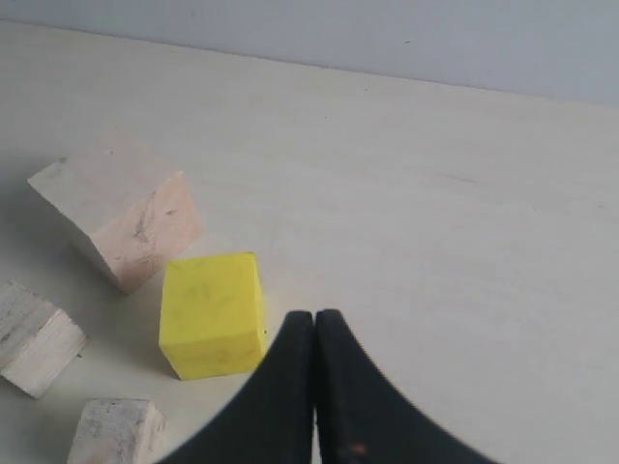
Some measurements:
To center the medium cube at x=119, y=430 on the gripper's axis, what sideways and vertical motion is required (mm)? Left 108 millimetres, then down 140 millimetres
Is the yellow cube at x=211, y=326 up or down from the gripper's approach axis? Down
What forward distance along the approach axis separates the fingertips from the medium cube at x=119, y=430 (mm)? Roughly 115 millimetres
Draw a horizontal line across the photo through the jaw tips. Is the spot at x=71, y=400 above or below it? Below
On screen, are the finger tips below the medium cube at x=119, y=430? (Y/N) N
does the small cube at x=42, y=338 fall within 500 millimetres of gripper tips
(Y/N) Y
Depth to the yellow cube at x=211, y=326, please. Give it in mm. Roughly 291 millimetres
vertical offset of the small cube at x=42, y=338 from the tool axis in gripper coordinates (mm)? Down 110 millimetres
